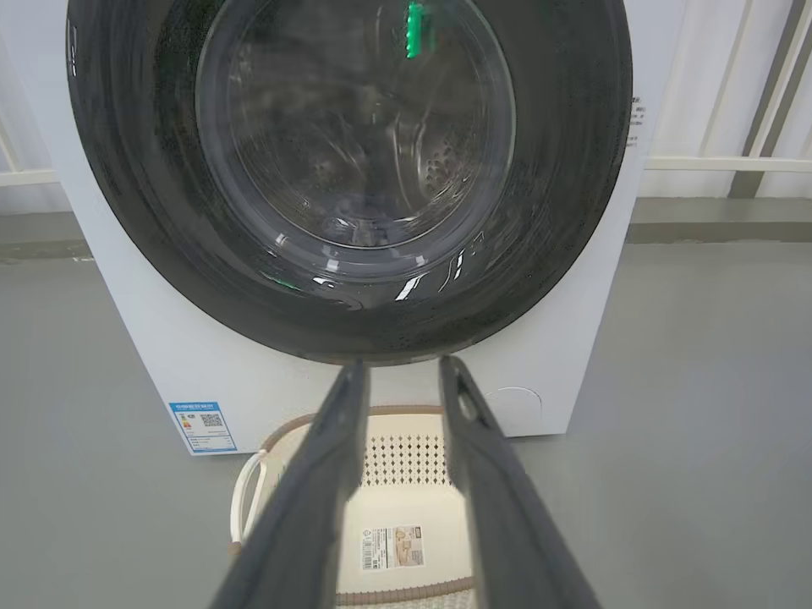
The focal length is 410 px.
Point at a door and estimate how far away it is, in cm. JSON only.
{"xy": [130, 169], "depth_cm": 33.2}
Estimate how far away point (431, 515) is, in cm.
53.8
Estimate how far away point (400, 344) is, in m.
0.45
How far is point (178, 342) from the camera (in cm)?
48.2
